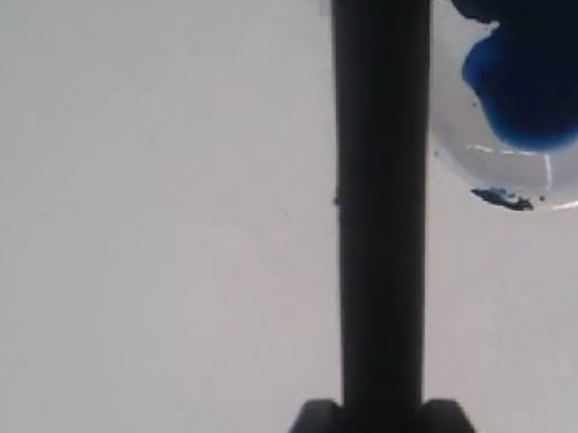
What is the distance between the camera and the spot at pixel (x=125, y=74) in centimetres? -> around 27.1 centimetres
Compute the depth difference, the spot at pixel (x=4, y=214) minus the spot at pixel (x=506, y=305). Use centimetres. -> around 9.9 centimetres
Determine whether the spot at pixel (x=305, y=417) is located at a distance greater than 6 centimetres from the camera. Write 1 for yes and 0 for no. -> 1
